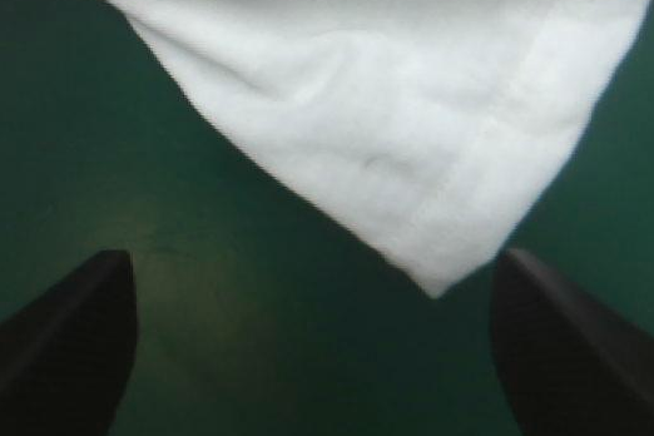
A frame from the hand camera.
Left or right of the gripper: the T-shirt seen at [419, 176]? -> Right
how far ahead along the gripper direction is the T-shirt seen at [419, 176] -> 2.8 centimetres
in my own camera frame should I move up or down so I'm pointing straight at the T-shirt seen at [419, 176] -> Up
